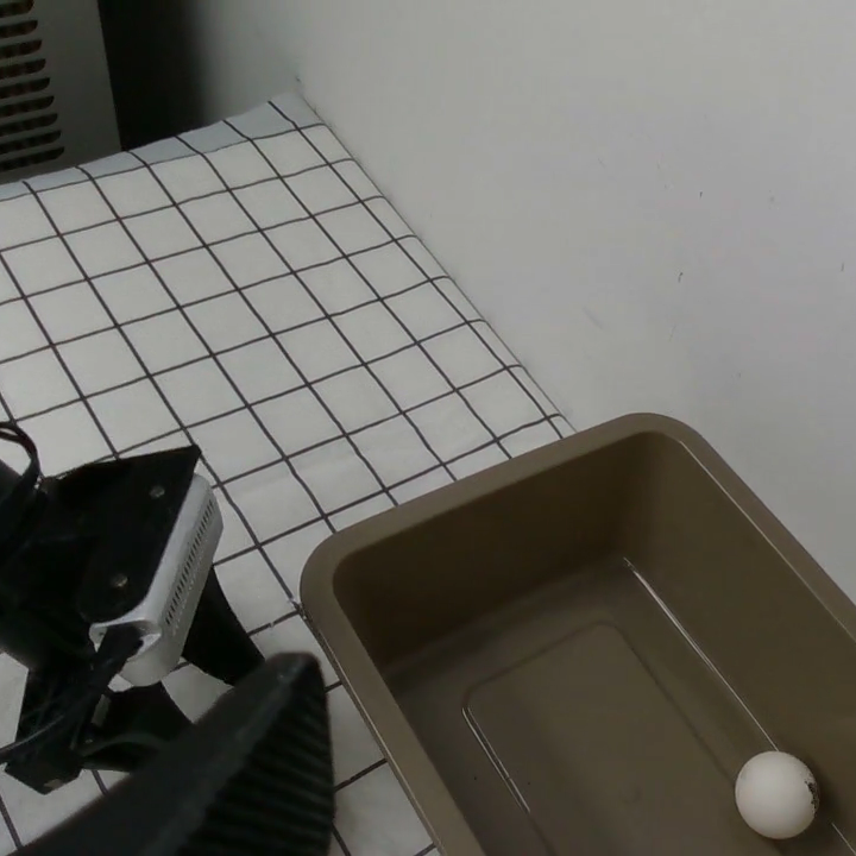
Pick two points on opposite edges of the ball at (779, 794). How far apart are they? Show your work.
Physical size ≈ 4.0 cm
Edges: (735, 794), (818, 794)
Size in pixels = 818 − 735 = 83 px
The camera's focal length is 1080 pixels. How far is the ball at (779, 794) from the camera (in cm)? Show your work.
Distance from the camera = focal length × physical size ÷ size in pixels = 1080 × 4.0 ÷ 83 = 52.0 cm
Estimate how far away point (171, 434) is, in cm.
63.6
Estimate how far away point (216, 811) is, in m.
0.084
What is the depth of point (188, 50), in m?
1.072
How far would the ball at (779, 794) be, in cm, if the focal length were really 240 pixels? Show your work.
Distance from the camera = focal length × physical size ÷ size in pixels = 240 × 4.0 ÷ 83 = 11.6 cm
